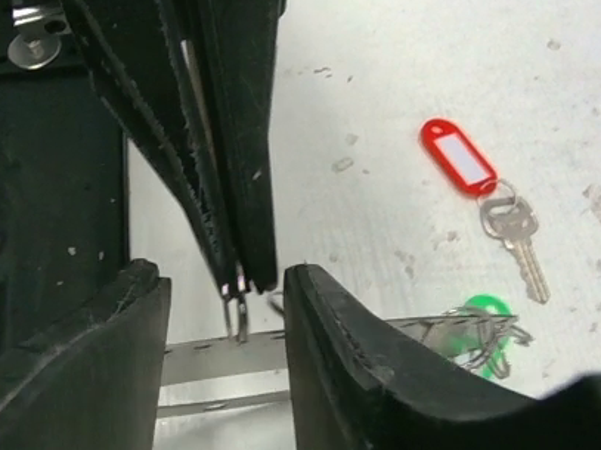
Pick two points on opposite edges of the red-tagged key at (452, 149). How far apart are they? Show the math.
Physical span ≈ 4.8 cm
Opposite edges: (429, 121), (488, 193)
Span in pixels = √((488 - 429)² + (193 - 121)²) = 93 px
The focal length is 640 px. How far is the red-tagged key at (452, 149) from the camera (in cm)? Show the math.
Depth = focal length · physical span / span in pixels = 640 · 4.8 / 93 = 33.0 cm
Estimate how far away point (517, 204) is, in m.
0.307
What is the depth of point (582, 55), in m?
0.351
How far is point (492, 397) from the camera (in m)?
0.073
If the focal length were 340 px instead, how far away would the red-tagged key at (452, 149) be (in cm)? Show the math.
Depth = focal length · physical span / span in pixels = 340 · 4.8 / 93 = 17.5 cm
